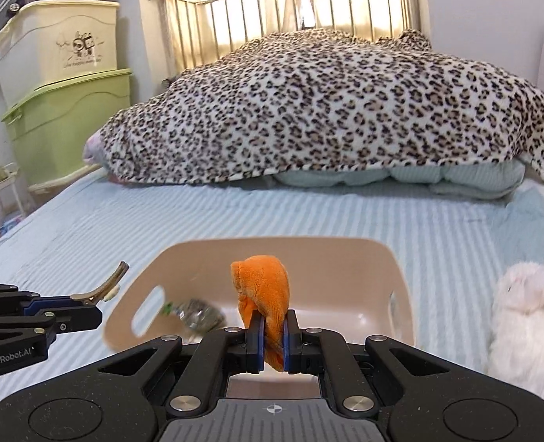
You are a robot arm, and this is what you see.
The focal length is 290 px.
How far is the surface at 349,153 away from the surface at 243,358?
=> 61.9 cm
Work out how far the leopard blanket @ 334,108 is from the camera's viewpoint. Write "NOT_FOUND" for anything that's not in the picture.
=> 61.0 cm
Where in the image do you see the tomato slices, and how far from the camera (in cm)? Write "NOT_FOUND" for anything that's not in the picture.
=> NOT_FOUND
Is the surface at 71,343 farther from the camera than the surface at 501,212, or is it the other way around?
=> The surface at 501,212
